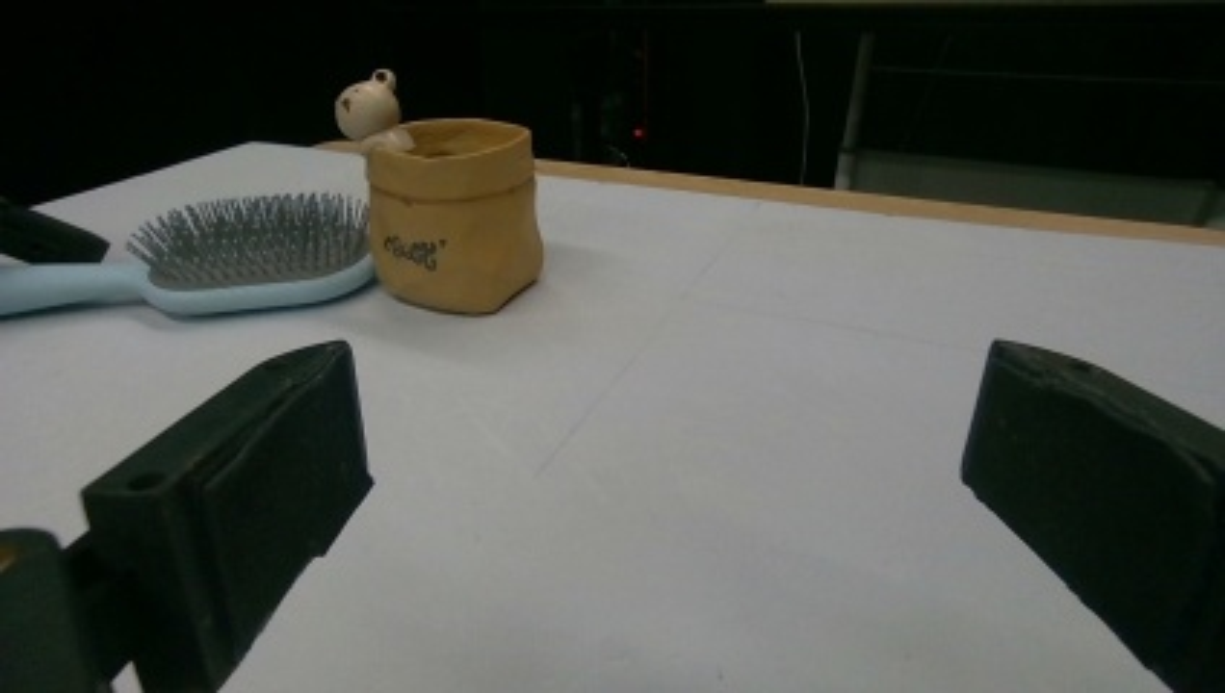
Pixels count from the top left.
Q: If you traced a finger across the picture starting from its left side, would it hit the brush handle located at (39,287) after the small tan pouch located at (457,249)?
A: No.
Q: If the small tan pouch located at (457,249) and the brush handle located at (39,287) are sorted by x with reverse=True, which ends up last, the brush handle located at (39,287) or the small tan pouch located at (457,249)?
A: The brush handle.
